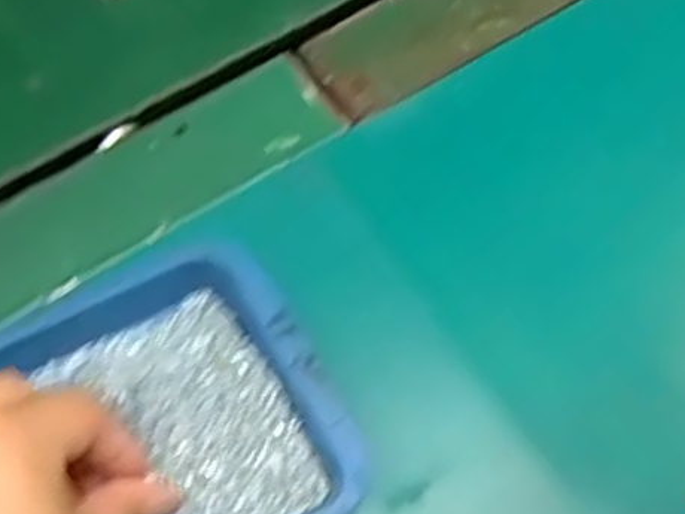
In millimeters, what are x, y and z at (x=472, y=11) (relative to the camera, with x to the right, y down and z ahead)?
(59, -111, 459)

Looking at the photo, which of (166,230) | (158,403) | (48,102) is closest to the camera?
(158,403)

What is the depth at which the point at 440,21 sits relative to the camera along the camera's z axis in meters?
0.46

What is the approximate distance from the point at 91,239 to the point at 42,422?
12.8 cm

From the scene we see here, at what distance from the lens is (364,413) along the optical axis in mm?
391

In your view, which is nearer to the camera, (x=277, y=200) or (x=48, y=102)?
(x=277, y=200)

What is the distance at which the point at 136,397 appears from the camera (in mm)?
362

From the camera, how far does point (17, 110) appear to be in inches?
17.68

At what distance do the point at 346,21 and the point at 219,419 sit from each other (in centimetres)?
19.9

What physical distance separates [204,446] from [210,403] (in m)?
0.02

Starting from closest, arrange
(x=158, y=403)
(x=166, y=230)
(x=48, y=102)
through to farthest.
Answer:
(x=158, y=403) < (x=166, y=230) < (x=48, y=102)

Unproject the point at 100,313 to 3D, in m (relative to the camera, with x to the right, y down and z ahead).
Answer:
(-0.092, 0.022, 0.374)

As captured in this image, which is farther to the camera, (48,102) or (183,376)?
(48,102)

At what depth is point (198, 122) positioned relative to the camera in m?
0.43

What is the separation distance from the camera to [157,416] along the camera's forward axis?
1.170 feet

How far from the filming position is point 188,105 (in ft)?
1.42

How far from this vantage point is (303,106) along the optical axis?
43.0cm

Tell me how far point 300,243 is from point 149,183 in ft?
0.22

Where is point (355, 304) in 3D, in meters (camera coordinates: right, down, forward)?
(0.005, 0.020, 0.404)

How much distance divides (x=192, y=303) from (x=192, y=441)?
5.7cm

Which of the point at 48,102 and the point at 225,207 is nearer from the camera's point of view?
the point at 225,207

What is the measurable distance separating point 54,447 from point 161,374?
88 mm

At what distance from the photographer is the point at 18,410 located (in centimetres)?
28.3
